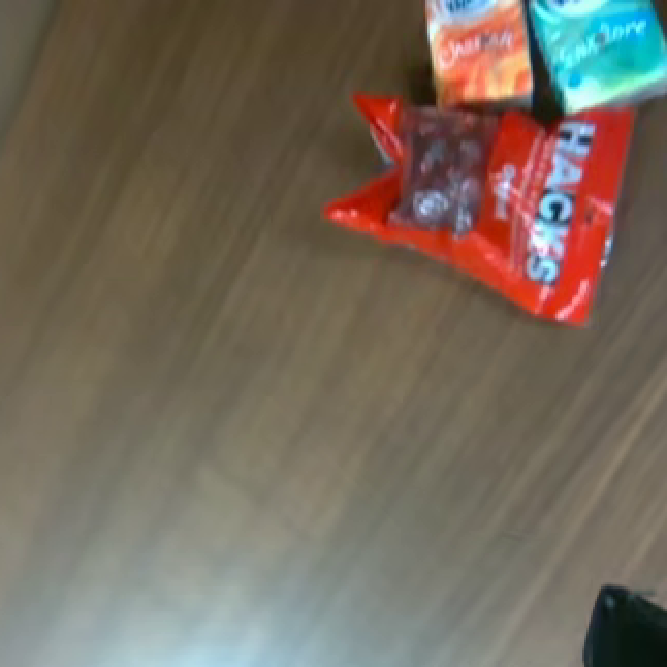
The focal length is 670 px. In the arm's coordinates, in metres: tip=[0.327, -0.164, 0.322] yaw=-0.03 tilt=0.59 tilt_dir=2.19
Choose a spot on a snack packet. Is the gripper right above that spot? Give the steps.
Snack packet: pixel (492, 32)
Spot straight below the gripper: (474, 446)
Offset right in the picture ≈ 0.014 m
Offset up in the picture ≈ 0.235 m
Picture right, in the arm's axes = (cos(yaw), sin(yaw)) = (cos(-0.03), sin(-0.03)) = (1.000, -0.030)
Picture up, in the arm's axes = (-sin(yaw), cos(yaw)) = (0.030, 1.000)
Move = offset right * picture right + offset up * picture up = 0.014 * (1.000, -0.030) + 0.235 * (0.030, 1.000) = (0.021, 0.235) m
New position = tip + move = (0.327, -0.164) + (0.021, 0.235) = (0.348, 0.071) m
Distance to move = sqrt(0.021^2 + 0.235^2) = 0.236 m
Lined up (within 0.02 m)? 0.236 >= 0.02, so no
